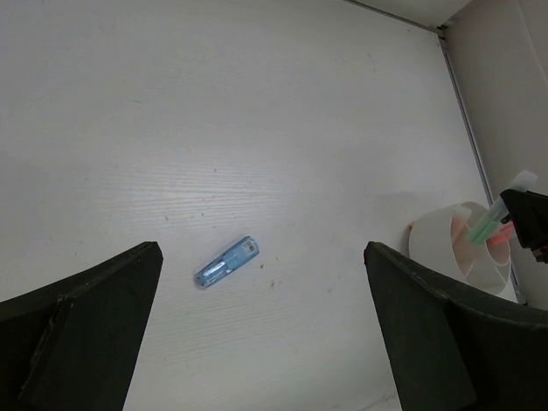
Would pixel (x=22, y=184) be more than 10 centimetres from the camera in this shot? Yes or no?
yes

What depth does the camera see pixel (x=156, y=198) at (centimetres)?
about 39.3 centimetres

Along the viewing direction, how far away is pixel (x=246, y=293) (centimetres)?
about 41.4 centimetres

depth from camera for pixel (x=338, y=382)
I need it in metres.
about 0.441 metres

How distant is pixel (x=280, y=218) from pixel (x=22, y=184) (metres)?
about 0.291 metres

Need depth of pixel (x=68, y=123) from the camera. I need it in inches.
about 14.5 inches

